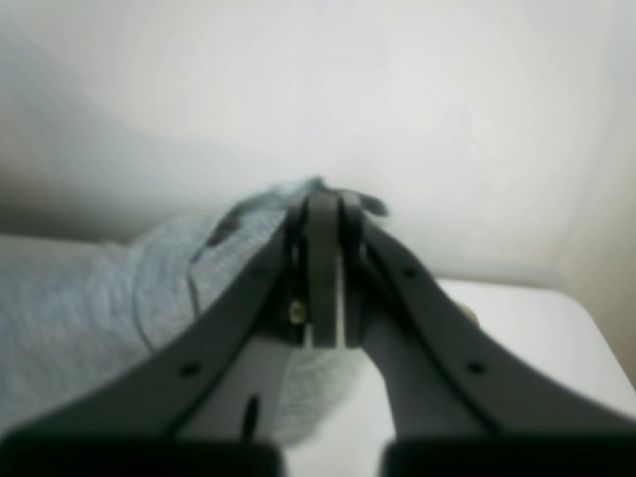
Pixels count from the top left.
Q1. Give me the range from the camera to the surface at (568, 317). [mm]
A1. ~562 millimetres.

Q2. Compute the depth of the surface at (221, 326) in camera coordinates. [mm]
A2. ~70 millimetres.

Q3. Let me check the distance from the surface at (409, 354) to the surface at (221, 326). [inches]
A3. ~1.5 inches.

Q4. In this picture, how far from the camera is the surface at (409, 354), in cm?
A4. ~7.1 centimetres.

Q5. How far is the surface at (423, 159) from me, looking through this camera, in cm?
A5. ~52.0 centimetres.

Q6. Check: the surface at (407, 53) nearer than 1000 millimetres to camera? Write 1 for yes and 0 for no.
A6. 1

